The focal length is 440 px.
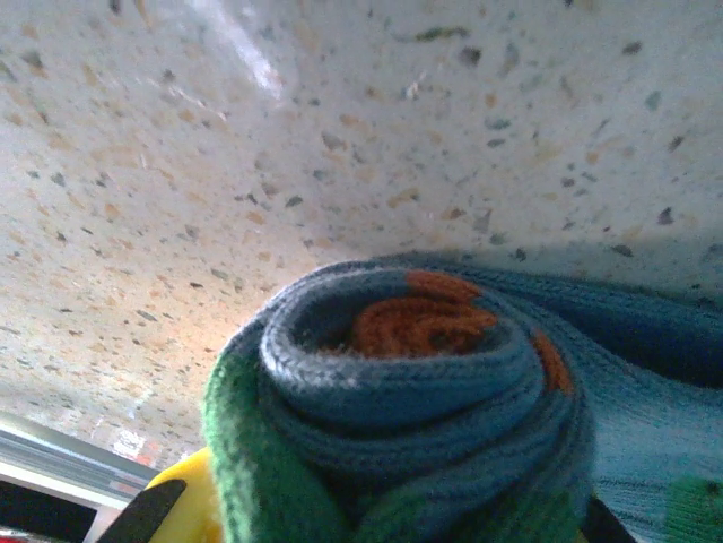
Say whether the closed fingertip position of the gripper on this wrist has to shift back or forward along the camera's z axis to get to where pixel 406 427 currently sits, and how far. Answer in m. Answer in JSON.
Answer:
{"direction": "back", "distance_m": 0.032}

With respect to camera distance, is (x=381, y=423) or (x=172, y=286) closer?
(x=381, y=423)

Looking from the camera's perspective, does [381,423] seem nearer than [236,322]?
Yes

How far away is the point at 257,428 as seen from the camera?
0.204 ft

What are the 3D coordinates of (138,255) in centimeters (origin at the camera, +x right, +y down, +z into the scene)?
(-4.1, -0.3, 8.0)

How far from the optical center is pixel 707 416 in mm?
81

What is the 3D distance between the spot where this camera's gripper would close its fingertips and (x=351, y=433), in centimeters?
3.5

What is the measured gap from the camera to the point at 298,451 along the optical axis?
0.061 meters

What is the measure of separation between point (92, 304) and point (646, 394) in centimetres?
11.2

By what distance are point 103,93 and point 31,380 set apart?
0.118m

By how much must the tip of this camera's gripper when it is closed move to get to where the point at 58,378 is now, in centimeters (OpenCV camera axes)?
(-9.2, -0.2, 3.7)

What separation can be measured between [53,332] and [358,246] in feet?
0.281

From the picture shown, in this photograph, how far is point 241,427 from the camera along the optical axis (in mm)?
62

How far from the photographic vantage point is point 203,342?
0.334 ft

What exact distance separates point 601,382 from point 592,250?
2.6 centimetres

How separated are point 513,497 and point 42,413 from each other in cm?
16.8

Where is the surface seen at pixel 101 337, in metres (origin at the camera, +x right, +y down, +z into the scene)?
(-0.064, 0.016, 0.106)

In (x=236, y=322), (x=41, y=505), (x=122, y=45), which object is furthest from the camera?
(x=41, y=505)

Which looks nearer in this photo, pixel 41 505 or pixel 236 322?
pixel 236 322

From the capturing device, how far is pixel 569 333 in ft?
0.241

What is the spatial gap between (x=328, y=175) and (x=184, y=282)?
41 mm

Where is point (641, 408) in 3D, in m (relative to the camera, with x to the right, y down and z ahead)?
(0.051, 0.025, 0.080)

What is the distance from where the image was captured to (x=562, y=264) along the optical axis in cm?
6.9

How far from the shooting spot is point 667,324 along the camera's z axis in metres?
0.073

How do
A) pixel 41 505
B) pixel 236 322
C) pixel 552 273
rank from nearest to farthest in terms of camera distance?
1. pixel 552 273
2. pixel 236 322
3. pixel 41 505

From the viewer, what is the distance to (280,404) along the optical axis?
0.063 meters

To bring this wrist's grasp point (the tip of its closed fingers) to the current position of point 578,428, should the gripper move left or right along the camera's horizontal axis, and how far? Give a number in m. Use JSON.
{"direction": "right", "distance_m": 0.031}
